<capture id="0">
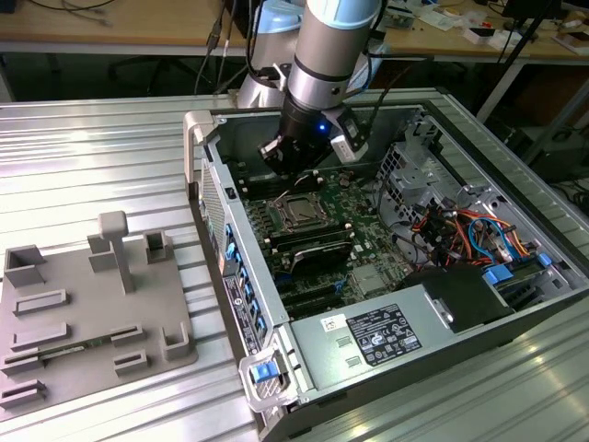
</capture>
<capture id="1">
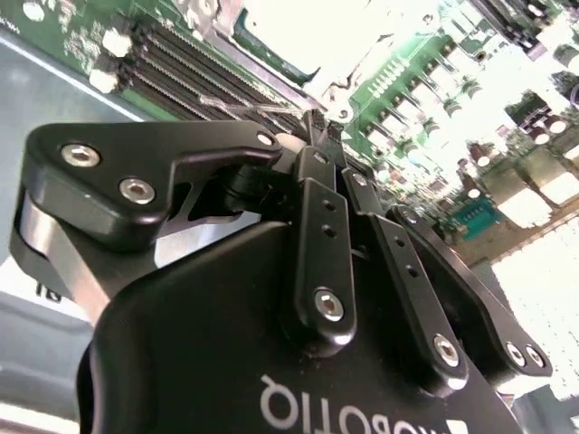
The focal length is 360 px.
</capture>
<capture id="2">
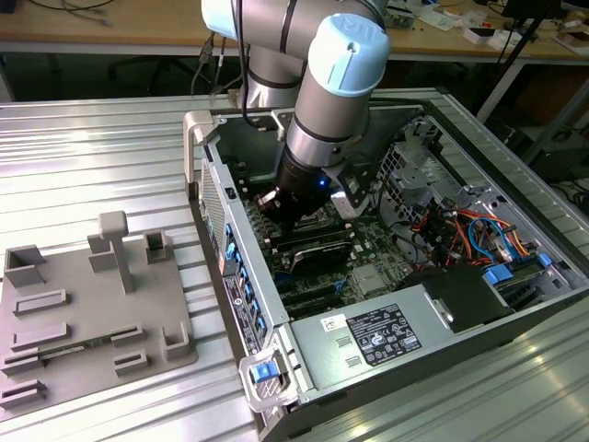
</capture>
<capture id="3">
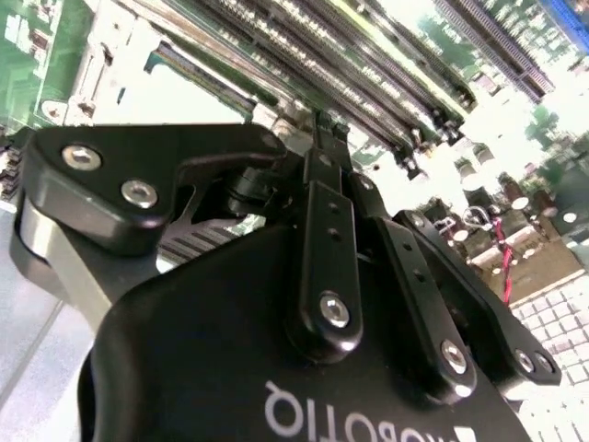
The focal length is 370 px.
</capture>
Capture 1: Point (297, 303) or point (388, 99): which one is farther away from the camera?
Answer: Point (388, 99).
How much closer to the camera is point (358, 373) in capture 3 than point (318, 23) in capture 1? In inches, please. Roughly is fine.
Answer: 3 inches.
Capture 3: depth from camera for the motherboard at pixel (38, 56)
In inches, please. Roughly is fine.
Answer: 5 inches.
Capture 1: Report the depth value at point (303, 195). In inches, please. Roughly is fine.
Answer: 4 inches.
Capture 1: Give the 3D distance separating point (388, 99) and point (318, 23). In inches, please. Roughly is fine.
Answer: 2 inches.
